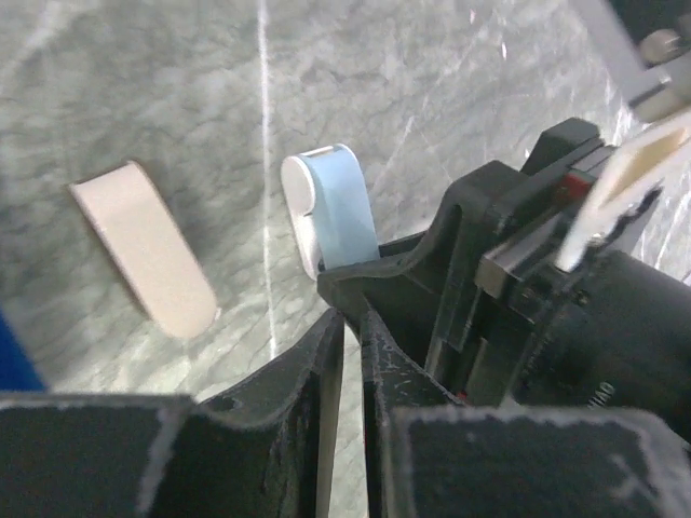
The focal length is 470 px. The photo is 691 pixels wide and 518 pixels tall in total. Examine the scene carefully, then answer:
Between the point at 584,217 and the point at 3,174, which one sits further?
the point at 3,174

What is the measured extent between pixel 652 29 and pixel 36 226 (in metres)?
0.19

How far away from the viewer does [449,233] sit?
12.0cm

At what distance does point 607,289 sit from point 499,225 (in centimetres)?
4.1

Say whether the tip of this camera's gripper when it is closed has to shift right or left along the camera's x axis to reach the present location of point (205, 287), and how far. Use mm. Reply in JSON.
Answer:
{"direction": "left", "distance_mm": 52}

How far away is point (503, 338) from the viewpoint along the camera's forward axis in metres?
0.12

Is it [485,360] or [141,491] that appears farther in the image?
[485,360]

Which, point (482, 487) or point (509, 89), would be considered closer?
point (482, 487)

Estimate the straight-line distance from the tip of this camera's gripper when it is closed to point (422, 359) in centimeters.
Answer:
3.3

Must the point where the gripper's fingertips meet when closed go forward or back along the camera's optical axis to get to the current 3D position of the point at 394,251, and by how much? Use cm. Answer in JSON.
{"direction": "forward", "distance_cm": 6.0}

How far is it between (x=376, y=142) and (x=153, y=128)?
0.351ft

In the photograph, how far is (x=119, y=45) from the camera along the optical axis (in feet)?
0.58

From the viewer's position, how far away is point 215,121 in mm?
200

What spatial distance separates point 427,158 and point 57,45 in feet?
0.57

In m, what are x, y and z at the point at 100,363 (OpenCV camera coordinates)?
(-0.098, 0.042, 0.192)

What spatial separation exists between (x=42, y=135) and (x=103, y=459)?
17.5 cm

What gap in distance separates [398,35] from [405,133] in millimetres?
49

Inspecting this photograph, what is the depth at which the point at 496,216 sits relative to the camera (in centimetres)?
10.2

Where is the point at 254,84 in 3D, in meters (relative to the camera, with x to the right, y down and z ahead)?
(-0.039, -0.076, 0.205)

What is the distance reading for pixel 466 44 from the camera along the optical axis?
0.863ft

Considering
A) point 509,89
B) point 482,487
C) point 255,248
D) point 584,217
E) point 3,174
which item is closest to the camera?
point 482,487

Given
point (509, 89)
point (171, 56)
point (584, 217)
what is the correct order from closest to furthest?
1. point (584, 217)
2. point (171, 56)
3. point (509, 89)

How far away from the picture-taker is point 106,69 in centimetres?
17.7

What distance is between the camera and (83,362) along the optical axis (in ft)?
0.62

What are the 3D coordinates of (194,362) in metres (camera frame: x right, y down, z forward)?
(-0.067, 0.046, 0.212)

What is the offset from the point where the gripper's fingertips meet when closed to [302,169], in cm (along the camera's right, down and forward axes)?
(-2.0, -5.6, 4.9)

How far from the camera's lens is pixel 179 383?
0.688 feet
